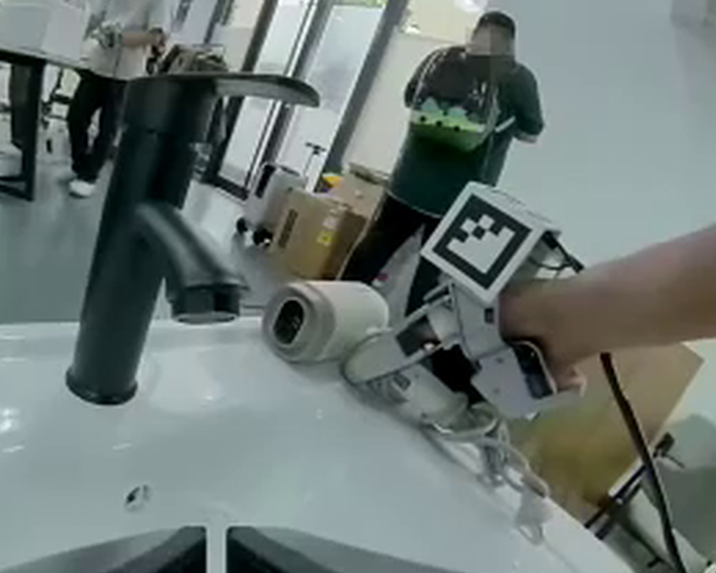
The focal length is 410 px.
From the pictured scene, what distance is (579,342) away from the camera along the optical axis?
298 millimetres

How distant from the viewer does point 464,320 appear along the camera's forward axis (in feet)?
0.985

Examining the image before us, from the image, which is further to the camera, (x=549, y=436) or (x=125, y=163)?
(x=549, y=436)

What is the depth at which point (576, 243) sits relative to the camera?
2479 mm

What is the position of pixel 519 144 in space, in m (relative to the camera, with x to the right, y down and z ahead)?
(1.015, -0.866, 2.635)

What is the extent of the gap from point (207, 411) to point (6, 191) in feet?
7.245

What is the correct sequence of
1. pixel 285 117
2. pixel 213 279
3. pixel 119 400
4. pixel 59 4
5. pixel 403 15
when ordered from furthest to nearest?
1. pixel 285 117
2. pixel 403 15
3. pixel 59 4
4. pixel 119 400
5. pixel 213 279

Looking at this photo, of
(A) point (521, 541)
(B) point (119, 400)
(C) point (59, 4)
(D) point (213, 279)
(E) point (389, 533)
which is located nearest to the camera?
(D) point (213, 279)

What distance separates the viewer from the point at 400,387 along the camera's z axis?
0.359m

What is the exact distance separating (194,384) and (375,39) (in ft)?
12.632

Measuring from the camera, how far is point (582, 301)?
0.295 m

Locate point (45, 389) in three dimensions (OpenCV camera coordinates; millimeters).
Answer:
(-167, 56, 178)

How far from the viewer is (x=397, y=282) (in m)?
2.440

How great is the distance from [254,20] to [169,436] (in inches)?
199.40

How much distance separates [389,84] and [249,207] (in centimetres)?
166.5

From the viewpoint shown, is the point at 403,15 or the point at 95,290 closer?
the point at 95,290

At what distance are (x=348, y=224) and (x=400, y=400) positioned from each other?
215.8 centimetres

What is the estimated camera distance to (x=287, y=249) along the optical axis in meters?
2.614

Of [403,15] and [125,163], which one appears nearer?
[125,163]

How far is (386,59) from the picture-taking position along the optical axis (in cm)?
347.7

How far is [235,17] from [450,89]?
3.943m

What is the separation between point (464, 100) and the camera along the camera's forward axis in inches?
62.99

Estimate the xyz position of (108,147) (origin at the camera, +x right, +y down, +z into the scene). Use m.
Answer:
(-1.485, -0.922, 2.226)
